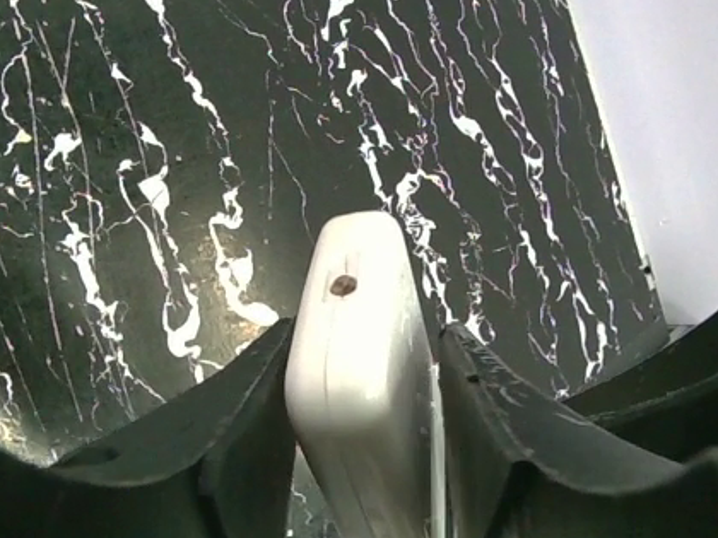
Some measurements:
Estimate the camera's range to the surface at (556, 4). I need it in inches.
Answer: That's 22.7 inches.
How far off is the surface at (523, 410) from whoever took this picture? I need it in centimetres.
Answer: 9.3 centimetres.
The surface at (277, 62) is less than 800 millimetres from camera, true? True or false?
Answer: True.
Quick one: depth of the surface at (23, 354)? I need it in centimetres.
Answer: It's about 30.2 centimetres away.
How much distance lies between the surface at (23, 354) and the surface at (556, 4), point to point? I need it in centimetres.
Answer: approx 50.5 centimetres
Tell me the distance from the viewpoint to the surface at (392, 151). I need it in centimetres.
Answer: I'd estimate 44.4 centimetres.
